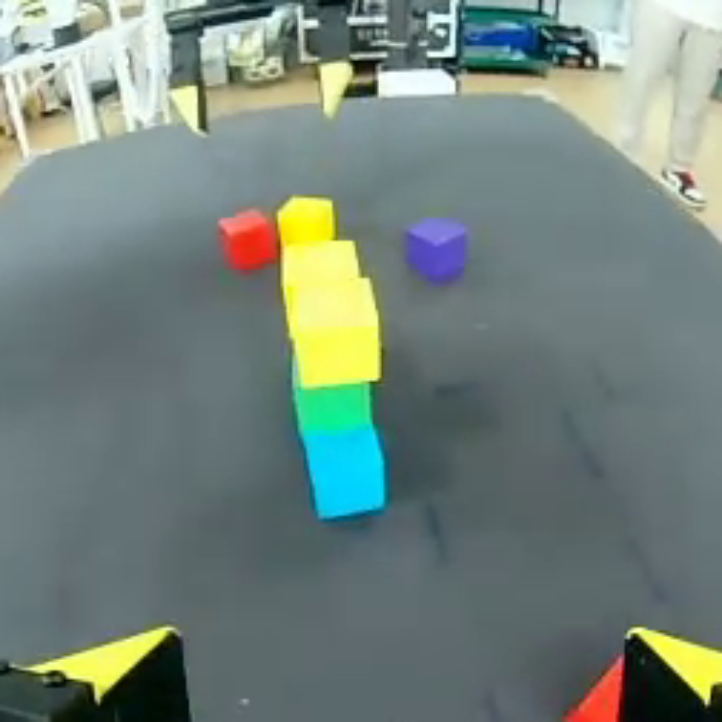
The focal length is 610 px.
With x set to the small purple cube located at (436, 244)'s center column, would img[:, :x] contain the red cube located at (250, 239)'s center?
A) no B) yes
B

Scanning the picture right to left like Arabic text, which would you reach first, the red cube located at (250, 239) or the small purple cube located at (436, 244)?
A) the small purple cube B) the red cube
A

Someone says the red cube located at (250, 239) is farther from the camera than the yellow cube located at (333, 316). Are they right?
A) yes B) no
A

